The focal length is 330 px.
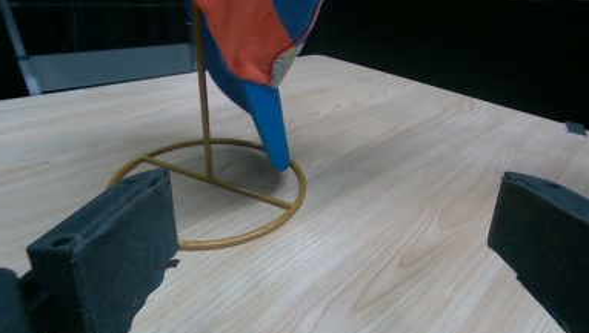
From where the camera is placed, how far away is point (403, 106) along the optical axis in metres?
0.489

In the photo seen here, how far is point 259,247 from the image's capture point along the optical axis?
0.218 metres

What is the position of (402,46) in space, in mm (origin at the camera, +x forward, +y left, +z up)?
(1334, -433, 482)

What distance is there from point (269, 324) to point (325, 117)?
0.304m

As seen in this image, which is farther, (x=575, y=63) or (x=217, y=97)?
(x=575, y=63)

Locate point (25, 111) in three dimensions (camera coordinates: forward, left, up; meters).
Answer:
(0.390, 0.312, 0.064)

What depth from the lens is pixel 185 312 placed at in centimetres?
17.5

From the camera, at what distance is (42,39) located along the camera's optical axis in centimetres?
145.6

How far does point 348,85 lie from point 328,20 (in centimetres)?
113.7

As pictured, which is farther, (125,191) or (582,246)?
(125,191)

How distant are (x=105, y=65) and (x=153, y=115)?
4.848 ft

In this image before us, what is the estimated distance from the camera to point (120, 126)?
369mm

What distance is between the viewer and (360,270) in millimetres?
206

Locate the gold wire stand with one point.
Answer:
[209, 178]

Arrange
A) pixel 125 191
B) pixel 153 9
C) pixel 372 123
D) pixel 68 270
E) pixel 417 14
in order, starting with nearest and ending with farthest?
pixel 68 270 → pixel 125 191 → pixel 372 123 → pixel 417 14 → pixel 153 9

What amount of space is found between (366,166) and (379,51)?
4.133 ft

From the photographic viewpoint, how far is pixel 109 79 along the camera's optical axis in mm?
1657

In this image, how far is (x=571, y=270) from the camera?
6.2 cm
